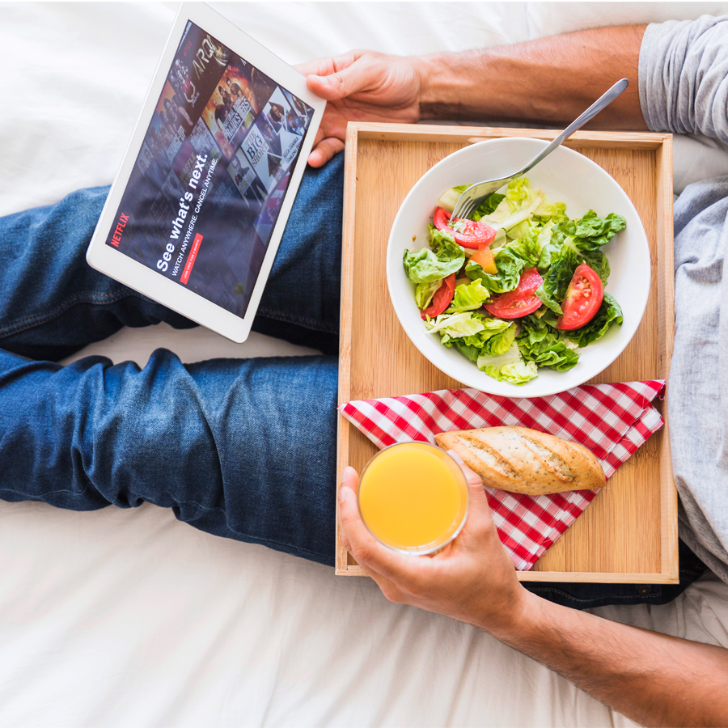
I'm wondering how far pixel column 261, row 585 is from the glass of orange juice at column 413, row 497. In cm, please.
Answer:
26.3
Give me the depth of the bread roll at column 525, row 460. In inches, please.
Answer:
24.1
